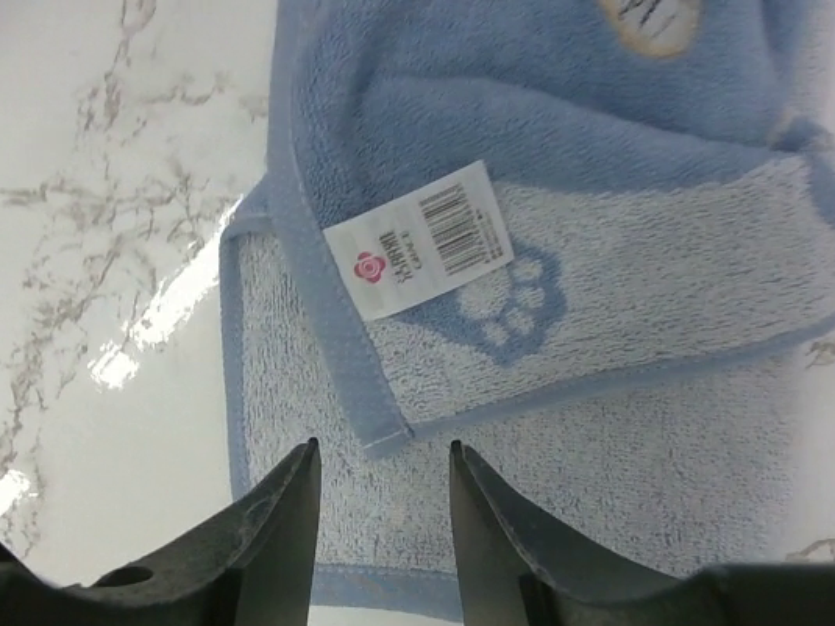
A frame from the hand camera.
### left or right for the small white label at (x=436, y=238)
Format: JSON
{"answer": "right"}

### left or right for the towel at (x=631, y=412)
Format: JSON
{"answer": "right"}

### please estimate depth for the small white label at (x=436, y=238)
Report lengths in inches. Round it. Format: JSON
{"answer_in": 7}

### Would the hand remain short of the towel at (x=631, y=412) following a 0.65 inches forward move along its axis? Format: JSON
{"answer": true}

